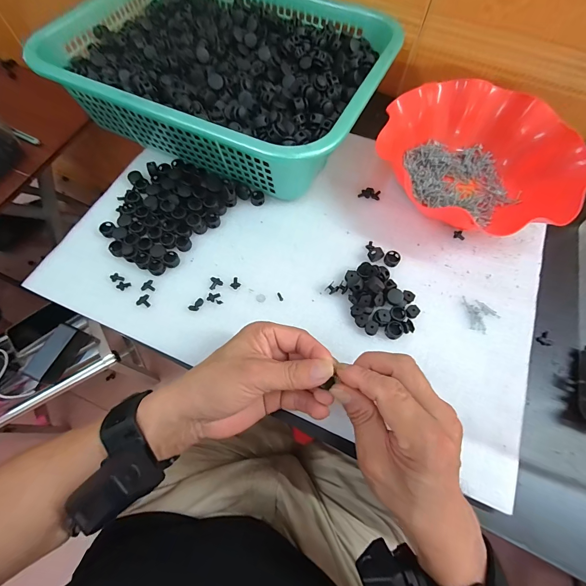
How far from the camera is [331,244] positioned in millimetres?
379

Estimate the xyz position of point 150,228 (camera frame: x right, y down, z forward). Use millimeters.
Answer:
(-165, -75, 371)

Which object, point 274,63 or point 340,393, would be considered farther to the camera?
point 274,63

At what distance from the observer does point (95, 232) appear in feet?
1.205

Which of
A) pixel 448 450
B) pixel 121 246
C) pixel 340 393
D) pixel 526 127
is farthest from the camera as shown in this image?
pixel 526 127

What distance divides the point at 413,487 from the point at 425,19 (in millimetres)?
537

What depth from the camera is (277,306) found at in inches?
13.52

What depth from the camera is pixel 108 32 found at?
42.0 centimetres

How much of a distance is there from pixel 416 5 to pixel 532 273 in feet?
1.212

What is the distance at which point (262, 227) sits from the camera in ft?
1.266

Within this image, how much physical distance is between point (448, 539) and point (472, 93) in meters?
0.488

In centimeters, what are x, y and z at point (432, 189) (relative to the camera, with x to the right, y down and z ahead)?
(17.6, -13.1, 40.3)

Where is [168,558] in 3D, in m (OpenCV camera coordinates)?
(-0.120, 0.255, 0.307)

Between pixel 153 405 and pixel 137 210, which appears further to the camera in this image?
pixel 137 210

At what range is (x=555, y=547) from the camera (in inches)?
10.61

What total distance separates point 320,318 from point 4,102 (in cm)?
111.2

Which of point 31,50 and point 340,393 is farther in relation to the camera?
point 31,50

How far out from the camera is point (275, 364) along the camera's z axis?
245mm

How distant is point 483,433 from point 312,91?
392 millimetres

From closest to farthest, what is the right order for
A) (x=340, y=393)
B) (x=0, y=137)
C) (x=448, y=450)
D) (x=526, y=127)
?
(x=448, y=450), (x=340, y=393), (x=526, y=127), (x=0, y=137)

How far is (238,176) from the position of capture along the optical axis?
38.8 centimetres

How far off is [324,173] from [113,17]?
1.205 ft

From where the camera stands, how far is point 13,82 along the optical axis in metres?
0.846
